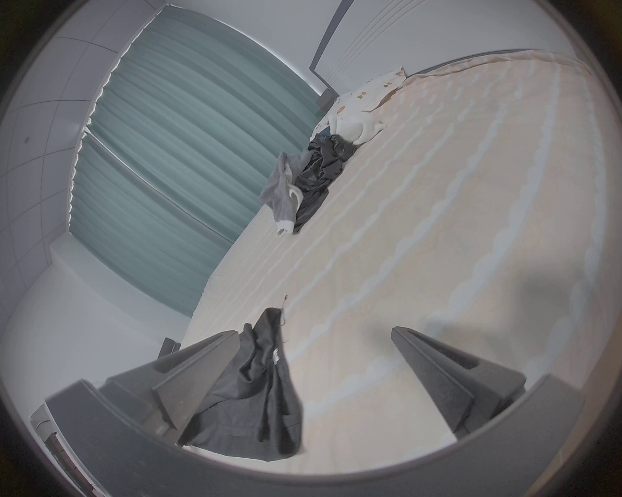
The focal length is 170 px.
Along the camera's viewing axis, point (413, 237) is 15.9 centimetres out.
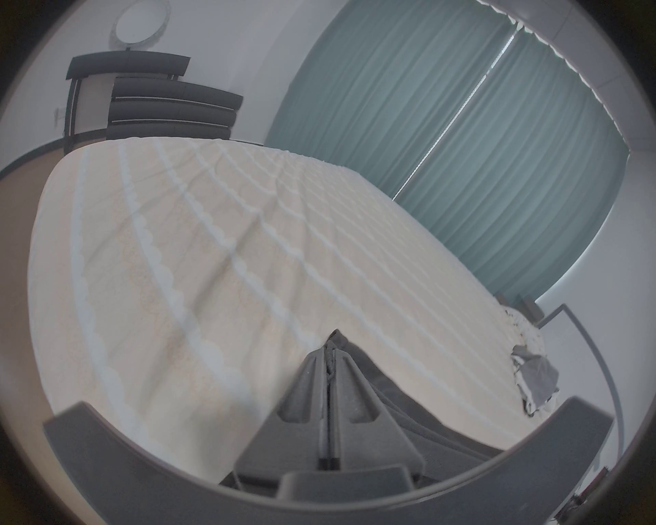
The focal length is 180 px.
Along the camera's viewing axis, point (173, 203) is 17.3 centimetres out.
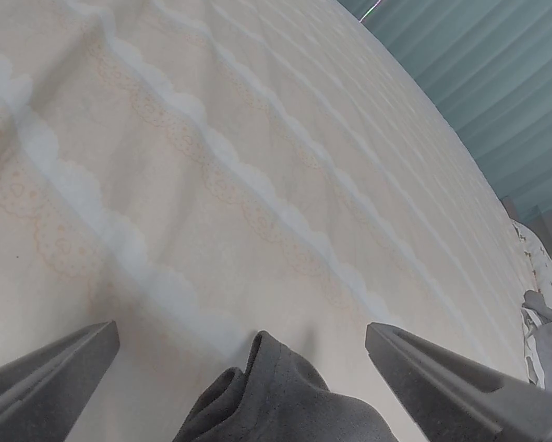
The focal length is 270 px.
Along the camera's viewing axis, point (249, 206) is 13.9 centimetres out.
